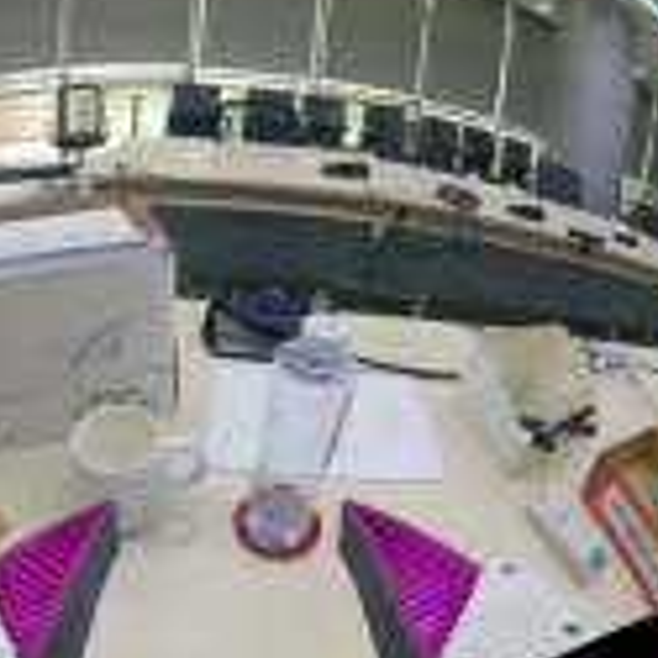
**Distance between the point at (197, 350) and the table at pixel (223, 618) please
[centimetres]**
approx. 41.0 centimetres

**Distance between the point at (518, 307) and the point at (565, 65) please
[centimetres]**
approx. 299.8 centimetres

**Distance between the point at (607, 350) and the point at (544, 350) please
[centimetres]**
approx. 41.5 centimetres

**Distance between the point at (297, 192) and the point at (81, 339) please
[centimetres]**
approx. 142.8 centimetres

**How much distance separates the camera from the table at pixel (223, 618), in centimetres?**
approx. 33.2 centimetres

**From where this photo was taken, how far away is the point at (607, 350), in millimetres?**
approx. 961 millimetres

